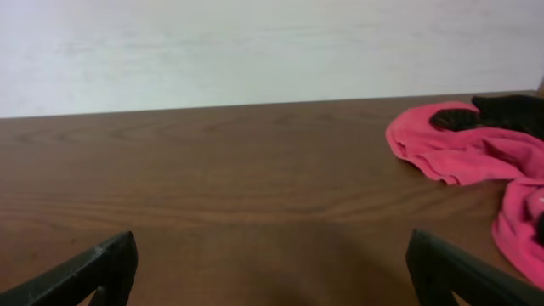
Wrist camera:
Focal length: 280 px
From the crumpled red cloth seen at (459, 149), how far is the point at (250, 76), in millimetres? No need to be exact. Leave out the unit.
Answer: 391
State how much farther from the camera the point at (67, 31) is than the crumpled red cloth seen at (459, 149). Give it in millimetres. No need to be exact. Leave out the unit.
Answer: 120
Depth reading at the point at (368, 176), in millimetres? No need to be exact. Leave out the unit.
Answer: 383
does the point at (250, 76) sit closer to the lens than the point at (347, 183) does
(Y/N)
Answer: N
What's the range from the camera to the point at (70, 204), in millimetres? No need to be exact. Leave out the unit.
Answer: 375
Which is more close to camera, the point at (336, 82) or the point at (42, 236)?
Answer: point at (42, 236)
